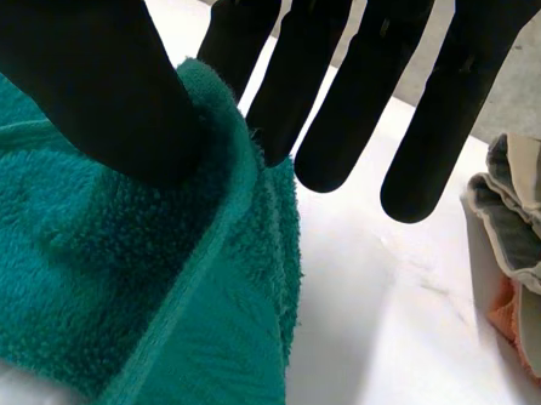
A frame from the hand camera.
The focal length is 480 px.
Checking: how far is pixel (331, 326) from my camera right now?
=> 20.1 centimetres
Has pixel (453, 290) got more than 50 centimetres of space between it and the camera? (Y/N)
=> N
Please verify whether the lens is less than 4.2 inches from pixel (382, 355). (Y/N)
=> N
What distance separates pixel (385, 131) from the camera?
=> 44.3 centimetres
